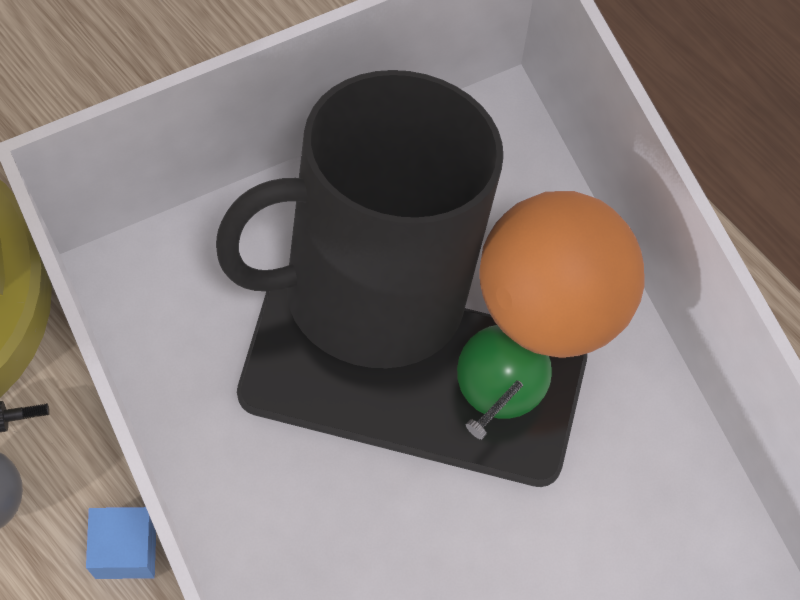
Prompt: Compute the norm of the vector from the ball at 499,371 to the mug at 368,257.
Response: 85 mm

Prompt: Which one's further back, the mug at 368,257 or the point at 516,182?
Response: The point at 516,182

Prompt: Judge whether the point at 507,108 lies more than 300 mm away from the camera. True or false?
Response: True

Prompt: What's the z-distance of the ball at 499,371 from the camera?
Response: 726 mm

Prompt: Camera-to-point at 586,28 range?
Response: 721 mm

Prompt: Distance of the bolt at 492,412 from the lens?
Response: 717 mm

Prompt: How far does the camera sit from the point at 762,414?
Response: 710 mm

Prompt: What is the depth value of the point at 207,462?
Response: 760 mm

